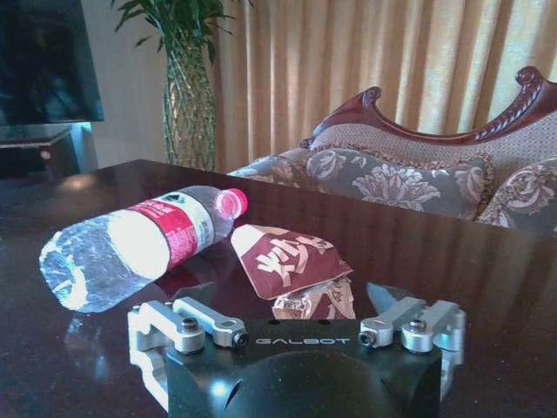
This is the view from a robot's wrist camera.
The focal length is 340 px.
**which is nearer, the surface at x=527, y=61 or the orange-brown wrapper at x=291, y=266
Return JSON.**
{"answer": "orange-brown wrapper at x=291, y=266"}

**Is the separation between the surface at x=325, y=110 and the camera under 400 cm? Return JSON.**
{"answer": true}

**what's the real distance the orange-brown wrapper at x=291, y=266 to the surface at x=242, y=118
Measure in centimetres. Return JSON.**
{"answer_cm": 244.7}

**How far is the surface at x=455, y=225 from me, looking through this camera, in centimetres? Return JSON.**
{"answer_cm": 37.1}

